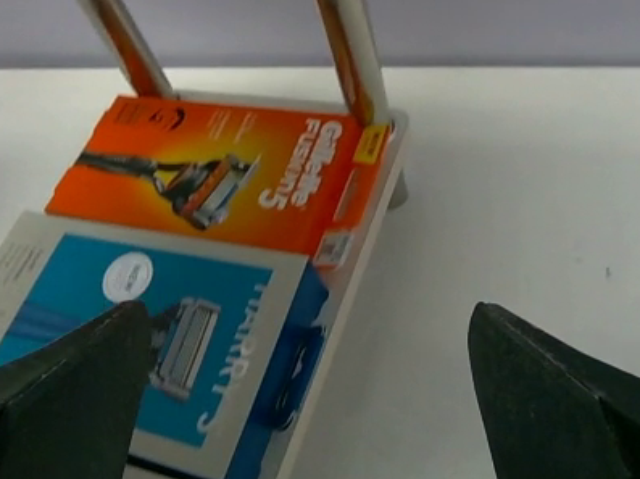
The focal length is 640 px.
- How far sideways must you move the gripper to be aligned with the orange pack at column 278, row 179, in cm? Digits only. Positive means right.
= -1.5
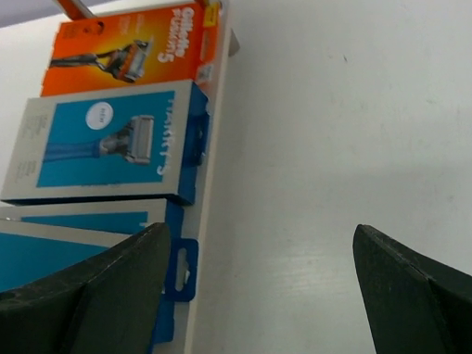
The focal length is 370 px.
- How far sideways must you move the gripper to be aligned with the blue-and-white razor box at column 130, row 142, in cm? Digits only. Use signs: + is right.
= -11.6
